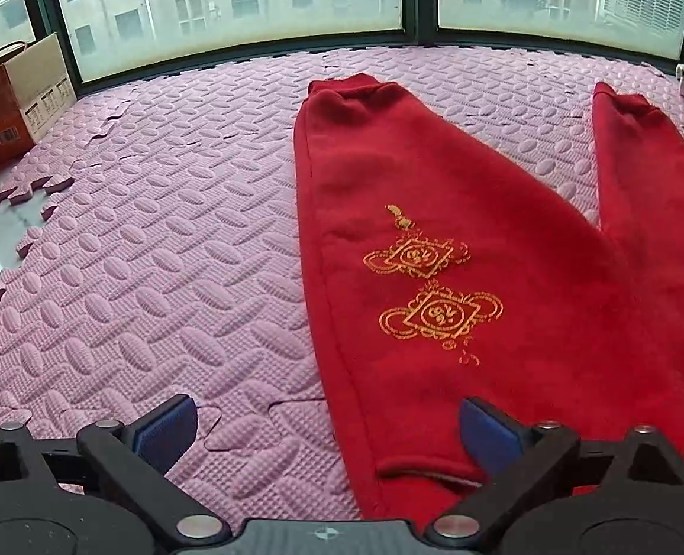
> Pick the farther one: the point at (349,282) or the point at (380,164). Use a full sentence.
Comparing how far the point at (349,282) and the point at (380,164) are from the camera, the farther is the point at (380,164).
> Check whether the distance from the camera to the gold emblem located at (434,317) exceeds 500 millimeters. Reply YES or NO.
NO
> Estimate depth: the point at (612,403). Use a full sentence.
The point at (612,403) has a depth from the camera of 156 millimeters.
> What distance is there between the point at (257,203) and the point at (349,282)? Use a full sentence.
Between the point at (257,203) and the point at (349,282), the distance is 116 millimeters.
> Which one is more in the foreground, the point at (264,24) or the point at (257,203)? Use a full sentence.
Between the point at (264,24) and the point at (257,203), the lens is nearest to the point at (257,203).
